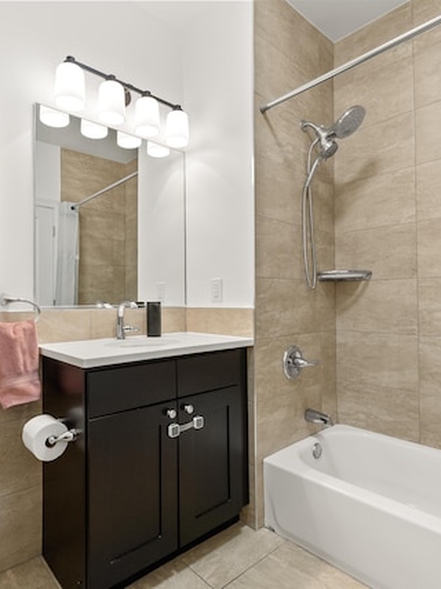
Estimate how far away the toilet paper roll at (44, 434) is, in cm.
124.5
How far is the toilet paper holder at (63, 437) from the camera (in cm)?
124.9
